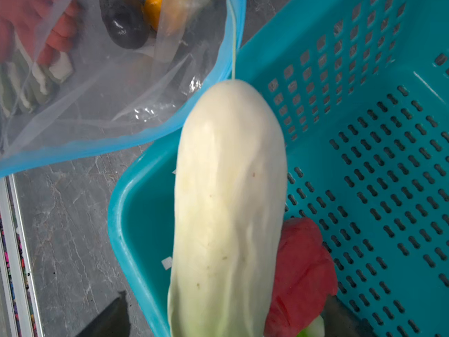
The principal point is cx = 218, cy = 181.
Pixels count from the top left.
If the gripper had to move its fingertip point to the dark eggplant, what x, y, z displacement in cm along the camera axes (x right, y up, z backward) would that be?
[-9.6, 18.7, -12.9]
